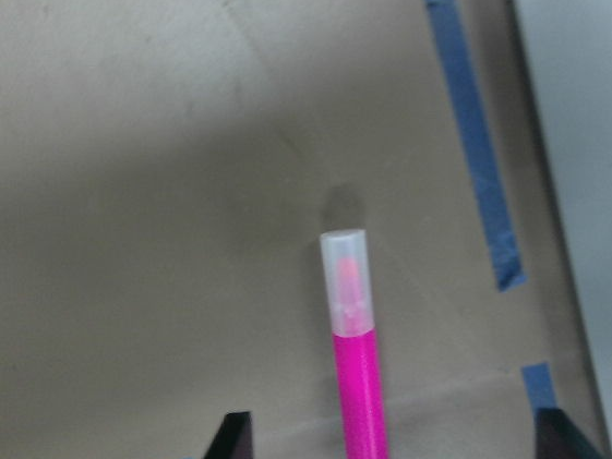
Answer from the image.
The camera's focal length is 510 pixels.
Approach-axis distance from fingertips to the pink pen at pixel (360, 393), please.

2.1 cm

